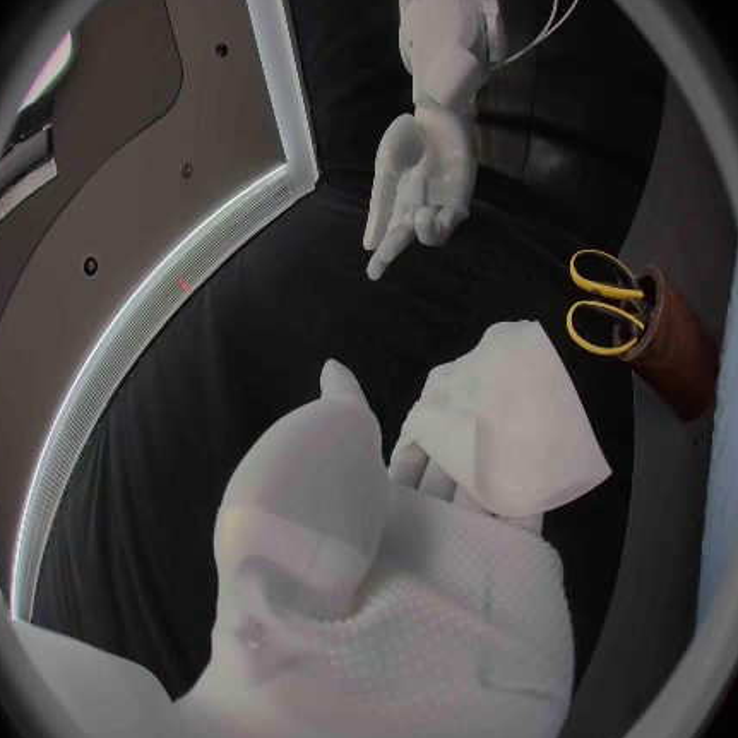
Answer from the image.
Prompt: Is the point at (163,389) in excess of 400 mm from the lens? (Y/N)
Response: Y

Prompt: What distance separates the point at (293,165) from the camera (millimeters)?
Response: Looks like 1224 mm.

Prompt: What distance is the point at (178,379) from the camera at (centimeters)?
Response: Approximately 78.3 cm.

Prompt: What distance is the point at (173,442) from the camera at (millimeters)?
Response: It's 646 mm away.

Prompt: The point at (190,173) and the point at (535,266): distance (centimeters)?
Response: Somewhere around 163.2 cm.

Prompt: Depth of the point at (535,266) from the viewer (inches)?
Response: Roughly 29.3 in.

